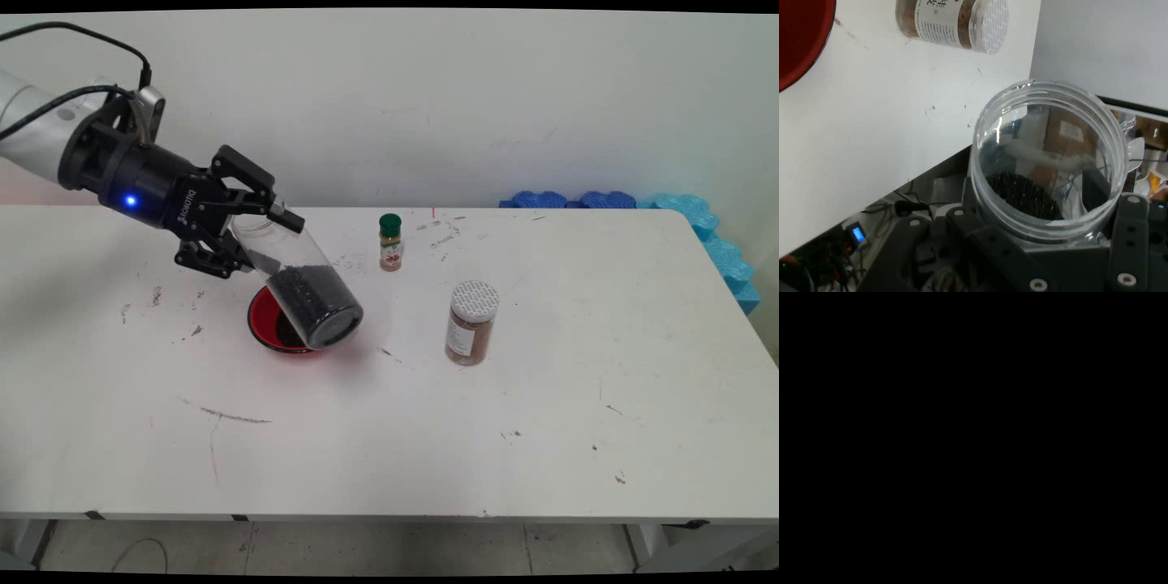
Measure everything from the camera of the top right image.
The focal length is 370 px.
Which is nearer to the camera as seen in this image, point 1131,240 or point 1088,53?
point 1131,240

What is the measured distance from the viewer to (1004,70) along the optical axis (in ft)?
2.476

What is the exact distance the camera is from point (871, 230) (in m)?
0.920

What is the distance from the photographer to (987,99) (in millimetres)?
723

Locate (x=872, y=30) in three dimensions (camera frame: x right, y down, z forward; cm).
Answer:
(-11.3, -12.9, 41.5)

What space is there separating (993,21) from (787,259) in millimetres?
514

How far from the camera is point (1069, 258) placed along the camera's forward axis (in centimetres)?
11.3

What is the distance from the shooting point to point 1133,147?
1722 millimetres

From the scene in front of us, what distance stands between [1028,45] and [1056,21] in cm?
36.0

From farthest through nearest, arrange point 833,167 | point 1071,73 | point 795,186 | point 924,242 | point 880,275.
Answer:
point 1071,73
point 833,167
point 795,186
point 924,242
point 880,275

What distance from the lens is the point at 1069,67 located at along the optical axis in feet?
3.833

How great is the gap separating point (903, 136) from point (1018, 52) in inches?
15.23

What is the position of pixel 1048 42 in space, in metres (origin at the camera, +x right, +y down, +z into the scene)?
(0.234, -0.327, 1.173)

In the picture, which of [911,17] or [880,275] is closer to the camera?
[880,275]

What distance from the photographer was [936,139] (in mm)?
594

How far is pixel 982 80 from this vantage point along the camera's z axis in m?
0.682

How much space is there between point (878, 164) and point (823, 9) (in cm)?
23.7

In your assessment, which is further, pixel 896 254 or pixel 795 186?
pixel 795 186

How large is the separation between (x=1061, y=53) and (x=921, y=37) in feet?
2.667

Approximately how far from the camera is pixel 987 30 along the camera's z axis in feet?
1.311

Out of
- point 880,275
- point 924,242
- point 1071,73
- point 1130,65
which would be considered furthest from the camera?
point 1071,73

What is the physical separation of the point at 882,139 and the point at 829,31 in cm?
20.3

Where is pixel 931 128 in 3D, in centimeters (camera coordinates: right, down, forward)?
(-6.7, -2.7, 57.2)
